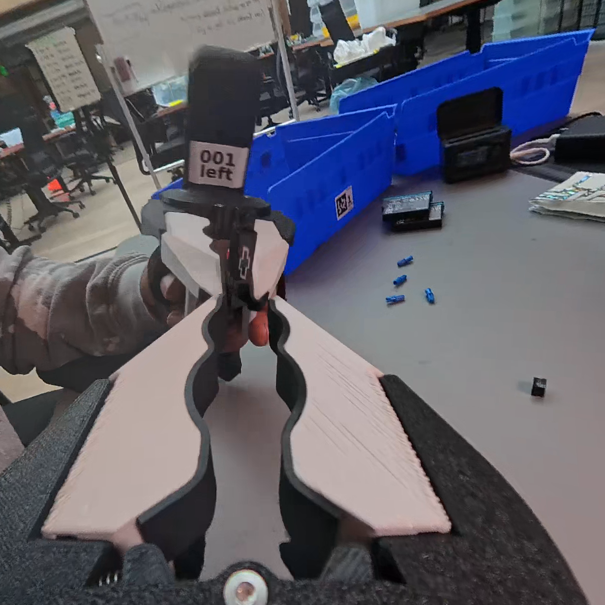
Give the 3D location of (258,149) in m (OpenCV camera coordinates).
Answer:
(-0.078, -0.242, 0.657)

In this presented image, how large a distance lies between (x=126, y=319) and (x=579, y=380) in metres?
0.336

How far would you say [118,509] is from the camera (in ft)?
0.195

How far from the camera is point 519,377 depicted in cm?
27.3

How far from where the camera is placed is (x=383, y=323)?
1.152 ft

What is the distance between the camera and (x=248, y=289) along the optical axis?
0.162 meters

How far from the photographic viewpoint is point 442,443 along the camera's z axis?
3.18 inches

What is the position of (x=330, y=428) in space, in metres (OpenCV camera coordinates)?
(0.005, 0.026, 0.081)

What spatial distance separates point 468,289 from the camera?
0.366 metres

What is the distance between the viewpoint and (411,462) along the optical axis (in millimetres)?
75

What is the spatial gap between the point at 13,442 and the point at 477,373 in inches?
12.85

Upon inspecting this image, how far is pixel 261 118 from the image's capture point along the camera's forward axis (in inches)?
163.78

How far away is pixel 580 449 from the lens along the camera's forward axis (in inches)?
8.81

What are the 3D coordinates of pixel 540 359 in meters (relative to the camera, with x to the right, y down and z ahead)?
(0.153, 0.040, 0.283)
